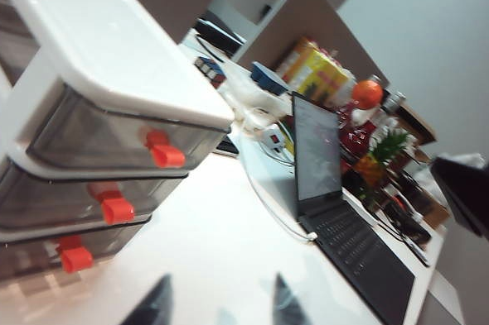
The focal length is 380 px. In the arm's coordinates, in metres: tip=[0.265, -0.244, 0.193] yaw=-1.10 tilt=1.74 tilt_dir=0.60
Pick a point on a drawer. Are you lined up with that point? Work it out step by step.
Drawer: at (74, 252)
Spot straight below the gripper: below the image
Offset right in the image: about -0.042 m
Offset up in the image: about 0.133 m
Image right, in the arm's axes = (cos(yaw), sin(yaw)) = (cos(-1.10), sin(-1.10)) = (0.454, -0.891)
Image up, in the arm's axes = (-sin(yaw), cos(yaw)) = (0.891, 0.454)
Move = offset right * image right + offset up * image up = -0.042 * (0.454, -0.891) + 0.133 * (0.891, 0.454) = (0.099, 0.098) m
Target = tip + move = (0.265, -0.244) + (0.099, 0.098) = (0.364, -0.146) m
Distance to move = sqrt(0.099^2 + 0.098^2) = 0.139 m
Lined up (within 0.02 m)? 0.139 >= 0.02, so no
